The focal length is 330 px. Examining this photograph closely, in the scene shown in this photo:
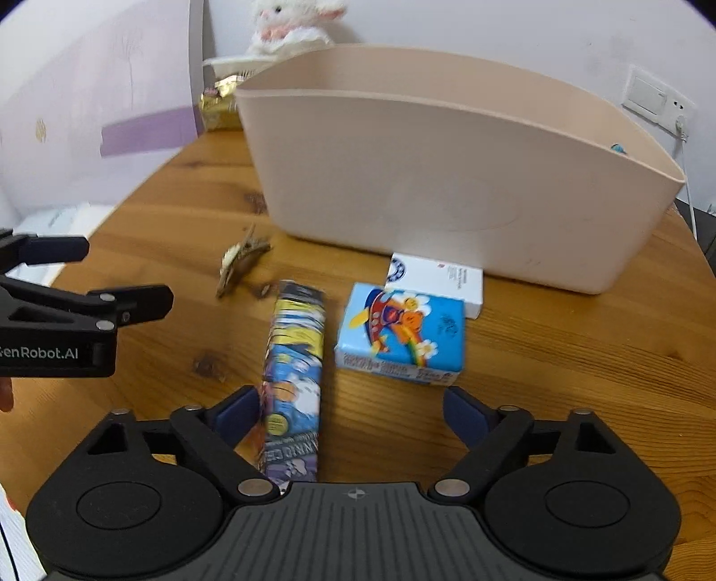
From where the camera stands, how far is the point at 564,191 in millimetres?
142

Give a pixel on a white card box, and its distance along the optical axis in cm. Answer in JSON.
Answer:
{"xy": [441, 279], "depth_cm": 20.1}

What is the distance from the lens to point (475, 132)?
132 millimetres

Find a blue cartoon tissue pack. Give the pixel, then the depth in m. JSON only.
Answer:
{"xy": [403, 335], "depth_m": 0.169}

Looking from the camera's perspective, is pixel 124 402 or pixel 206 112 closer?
pixel 124 402

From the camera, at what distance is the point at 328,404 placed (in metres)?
0.17

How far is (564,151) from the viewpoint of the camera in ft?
0.40

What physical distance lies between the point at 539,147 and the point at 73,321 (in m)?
0.20

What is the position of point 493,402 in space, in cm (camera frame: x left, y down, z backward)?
(-7.4, 5.0, -16.8)

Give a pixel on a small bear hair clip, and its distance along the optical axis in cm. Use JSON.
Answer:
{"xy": [240, 259], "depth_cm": 22.9}

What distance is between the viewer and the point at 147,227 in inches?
10.62

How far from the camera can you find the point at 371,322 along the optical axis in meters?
0.17

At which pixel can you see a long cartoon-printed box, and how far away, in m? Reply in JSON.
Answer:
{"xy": [293, 371], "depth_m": 0.156}

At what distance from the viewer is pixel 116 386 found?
0.17m

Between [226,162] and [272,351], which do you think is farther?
[226,162]

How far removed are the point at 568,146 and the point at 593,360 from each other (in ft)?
0.45

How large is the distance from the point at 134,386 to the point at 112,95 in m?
0.77

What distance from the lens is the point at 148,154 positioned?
591 millimetres

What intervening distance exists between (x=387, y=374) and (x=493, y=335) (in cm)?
7.3

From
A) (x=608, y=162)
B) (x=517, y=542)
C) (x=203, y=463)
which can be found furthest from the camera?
(x=608, y=162)

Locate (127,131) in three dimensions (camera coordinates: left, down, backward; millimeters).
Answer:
(540, -424, -553)
